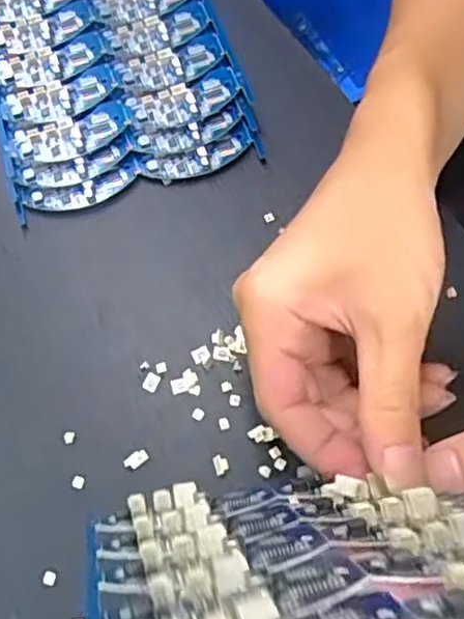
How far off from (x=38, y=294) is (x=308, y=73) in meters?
0.198

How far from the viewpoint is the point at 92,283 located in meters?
0.342

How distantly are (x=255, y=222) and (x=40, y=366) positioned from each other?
133mm

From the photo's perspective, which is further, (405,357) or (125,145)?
(125,145)

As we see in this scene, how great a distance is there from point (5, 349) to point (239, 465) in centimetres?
12.7

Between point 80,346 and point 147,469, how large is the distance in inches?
2.66

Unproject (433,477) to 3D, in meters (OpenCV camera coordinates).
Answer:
(0.066, 0.054, 0.237)

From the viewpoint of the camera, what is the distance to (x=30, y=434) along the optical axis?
314mm

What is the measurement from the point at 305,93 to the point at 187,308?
0.142m

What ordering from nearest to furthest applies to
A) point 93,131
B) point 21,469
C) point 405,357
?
point 405,357, point 21,469, point 93,131

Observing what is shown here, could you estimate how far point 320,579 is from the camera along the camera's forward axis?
0.589ft

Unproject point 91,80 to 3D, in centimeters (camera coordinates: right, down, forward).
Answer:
(-7.9, -13.0, 35.5)

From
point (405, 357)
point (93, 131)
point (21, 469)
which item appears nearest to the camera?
point (405, 357)

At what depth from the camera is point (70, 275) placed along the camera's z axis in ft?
1.125

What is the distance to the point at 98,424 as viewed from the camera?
1.044 feet

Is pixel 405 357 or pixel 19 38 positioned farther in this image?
pixel 19 38

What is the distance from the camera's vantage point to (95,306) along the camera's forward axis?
33.8cm

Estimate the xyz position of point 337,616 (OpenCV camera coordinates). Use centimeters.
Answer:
(2.2, 6.5, 15.8)

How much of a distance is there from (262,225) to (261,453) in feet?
0.377

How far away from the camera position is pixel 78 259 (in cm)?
34.6

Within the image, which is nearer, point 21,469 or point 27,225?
point 21,469

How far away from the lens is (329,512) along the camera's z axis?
228 mm

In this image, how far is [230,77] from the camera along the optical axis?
0.356m
